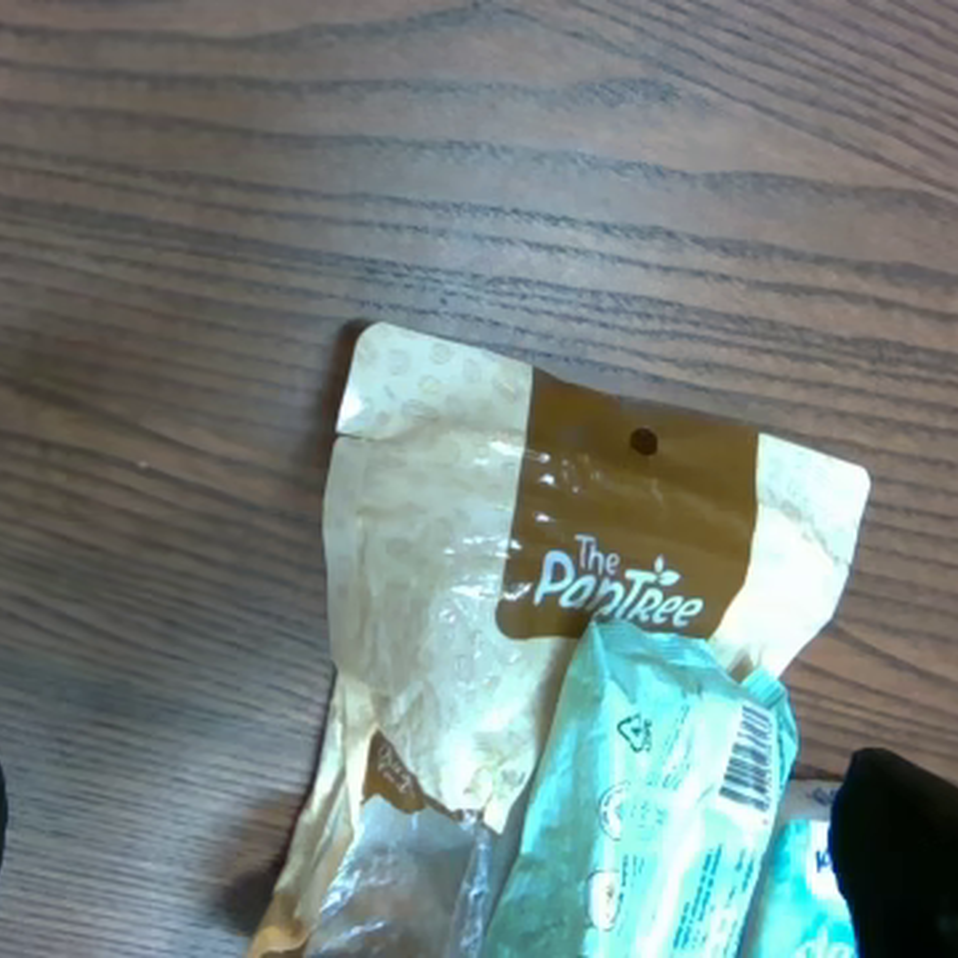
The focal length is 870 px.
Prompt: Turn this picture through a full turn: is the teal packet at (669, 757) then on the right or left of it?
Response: right

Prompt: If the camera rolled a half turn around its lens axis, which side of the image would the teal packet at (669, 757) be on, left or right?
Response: left

